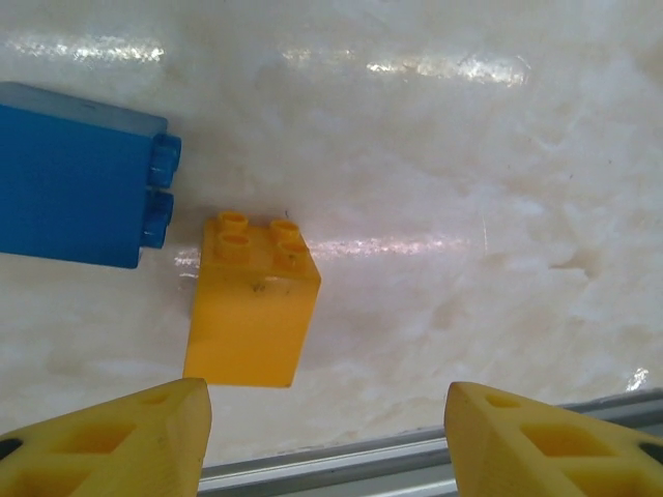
Query: If the yellow-orange lego seen at x=252, y=312 should be pushed toward the blue lego seen at x=71, y=192, do the fingers go on its right or left side in the camera image?
Result: right
Query: Tap the yellow-orange lego seen at x=252, y=312 on its left side, camera view. Does the yellow-orange lego seen at x=252, y=312 end up farther or closer, relative to the blue lego seen at x=71, y=192?
Result: farther
